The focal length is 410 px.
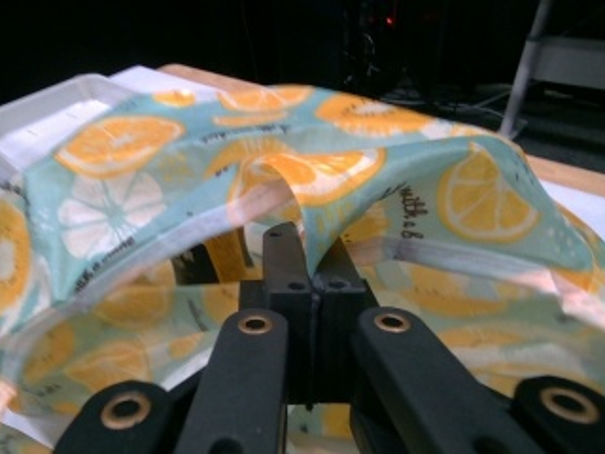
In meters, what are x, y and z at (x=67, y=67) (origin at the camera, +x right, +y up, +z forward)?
(-0.753, 0.513, 1.241)

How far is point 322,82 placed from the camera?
1.780m

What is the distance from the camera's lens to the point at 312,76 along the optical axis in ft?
5.817

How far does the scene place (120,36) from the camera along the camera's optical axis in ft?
4.438

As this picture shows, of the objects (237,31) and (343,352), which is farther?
(237,31)

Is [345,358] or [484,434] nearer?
[484,434]

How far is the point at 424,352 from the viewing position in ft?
0.208

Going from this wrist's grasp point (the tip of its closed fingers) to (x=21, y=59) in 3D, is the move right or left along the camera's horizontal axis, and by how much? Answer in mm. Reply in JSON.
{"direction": "left", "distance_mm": 825}

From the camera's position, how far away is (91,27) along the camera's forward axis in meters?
1.263

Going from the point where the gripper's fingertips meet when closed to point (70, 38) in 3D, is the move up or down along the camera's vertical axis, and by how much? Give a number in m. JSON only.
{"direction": "up", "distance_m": 0.602}

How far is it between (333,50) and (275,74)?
0.836ft

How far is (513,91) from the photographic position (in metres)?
1.632

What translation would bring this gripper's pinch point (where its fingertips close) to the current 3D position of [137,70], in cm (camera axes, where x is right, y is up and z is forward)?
(-30.1, 29.3, 61.3)

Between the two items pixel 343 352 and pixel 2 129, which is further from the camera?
pixel 2 129

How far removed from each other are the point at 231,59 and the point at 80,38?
55.4 cm

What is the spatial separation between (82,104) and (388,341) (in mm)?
698

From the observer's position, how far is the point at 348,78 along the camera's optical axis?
1.877 m

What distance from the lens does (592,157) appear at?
64.34 inches

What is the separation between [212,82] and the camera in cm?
68.1

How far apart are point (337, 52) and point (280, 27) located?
251 mm

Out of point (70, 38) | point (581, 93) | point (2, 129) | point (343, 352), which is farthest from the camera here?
point (581, 93)

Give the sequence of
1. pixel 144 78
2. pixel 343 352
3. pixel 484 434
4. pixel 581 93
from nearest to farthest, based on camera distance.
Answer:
pixel 484 434 → pixel 343 352 → pixel 144 78 → pixel 581 93

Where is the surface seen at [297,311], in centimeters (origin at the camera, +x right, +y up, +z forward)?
(-0.1, -1.6, 7.8)

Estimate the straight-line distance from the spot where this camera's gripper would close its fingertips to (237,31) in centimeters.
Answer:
164.0

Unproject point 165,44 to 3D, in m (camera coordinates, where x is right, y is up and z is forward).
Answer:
(-0.519, 0.692, 1.507)

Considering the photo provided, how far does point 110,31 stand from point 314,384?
1561mm
